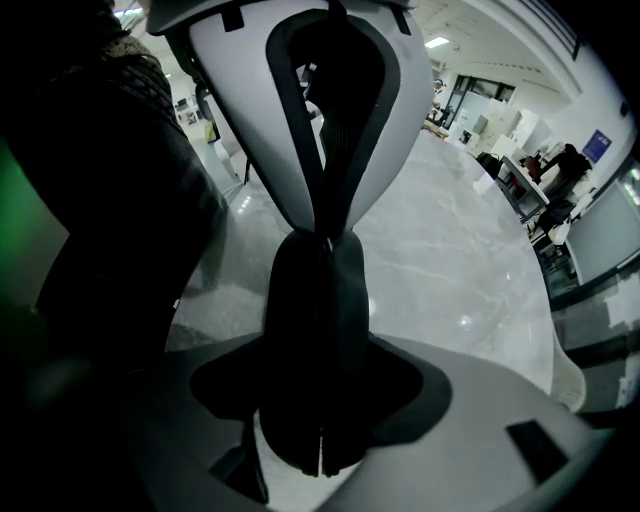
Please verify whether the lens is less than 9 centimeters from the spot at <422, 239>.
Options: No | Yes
No
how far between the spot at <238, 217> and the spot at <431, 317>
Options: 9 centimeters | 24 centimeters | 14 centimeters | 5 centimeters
24 centimeters
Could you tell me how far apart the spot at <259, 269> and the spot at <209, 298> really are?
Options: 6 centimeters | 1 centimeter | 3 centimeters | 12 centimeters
6 centimeters
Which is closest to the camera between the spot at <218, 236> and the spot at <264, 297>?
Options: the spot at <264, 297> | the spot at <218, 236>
the spot at <264, 297>
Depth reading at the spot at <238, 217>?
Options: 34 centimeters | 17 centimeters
17 centimeters
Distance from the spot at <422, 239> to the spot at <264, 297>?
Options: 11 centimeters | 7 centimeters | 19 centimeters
19 centimeters
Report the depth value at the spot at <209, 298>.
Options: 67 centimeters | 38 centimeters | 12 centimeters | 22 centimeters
12 centimeters
